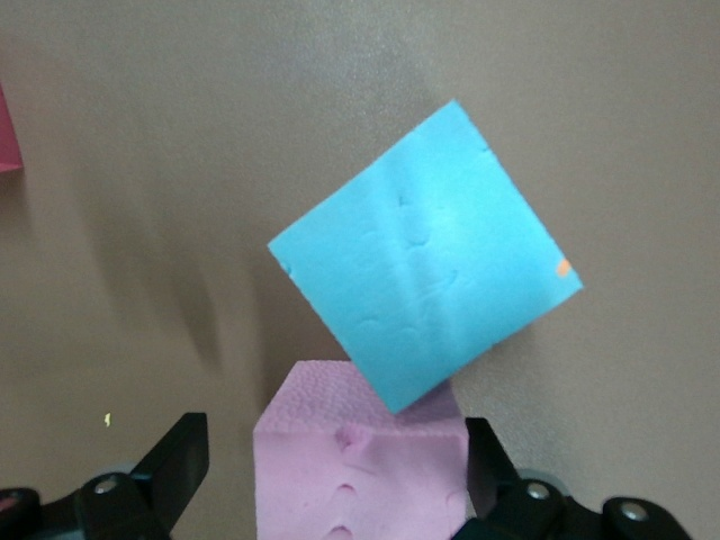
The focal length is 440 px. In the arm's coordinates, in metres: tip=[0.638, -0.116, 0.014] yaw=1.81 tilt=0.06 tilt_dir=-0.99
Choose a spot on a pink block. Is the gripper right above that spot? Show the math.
Pink block: at (345, 469)
Spot straight below the gripper: (336, 439)
Offset right in the image ≈ 0.008 m
Offset up in the image ≈ 0.012 m, ignoring height (the point only appears below the landing spot because of the viewpoint)
Image right, in the arm's axes = (cos(yaw), sin(yaw)) = (cos(1.81), sin(1.81)) = (-0.237, 0.972)
Image up, in the arm's axes = (-sin(yaw), cos(yaw)) = (-0.972, -0.237)
Move = offset right · image right + offset up · image up = 0.008 · (-0.237, 0.972) + 0.012 · (-0.972, -0.237) = (-0.014, 0.005) m
New position = tip + move = (0.638, -0.116) + (-0.014, 0.005) = (0.624, -0.111) m
Length of the move = √((-0.014)² + 0.005²) = 0.015 m
Lined up (within 0.02 m)? 0.015 < 0.02, so yes
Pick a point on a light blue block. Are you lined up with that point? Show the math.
Light blue block: at (425, 261)
Spot straight below the gripper: (336, 439)
Offset right in the image ≈ 0.031 m
Offset up in the image ≈ 0.071 m
Image right, in the arm's axes = (cos(yaw), sin(yaw)) = (cos(1.81), sin(1.81)) = (-0.237, 0.972)
Image up, in the arm's axes = (-sin(yaw), cos(yaw)) = (-0.972, -0.237)
Move = offset right · image right + offset up · image up = 0.031 · (-0.237, 0.972) + 0.071 · (-0.972, -0.237) = (-0.076, 0.013) m
New position = tip + move = (0.638, -0.116) + (-0.076, 0.013) = (0.562, -0.103) m
Length of the move = √((-0.076)² + 0.013²) = 0.077 m
Lined up (within 0.02 m)? 0.077 ≥ 0.02, so no
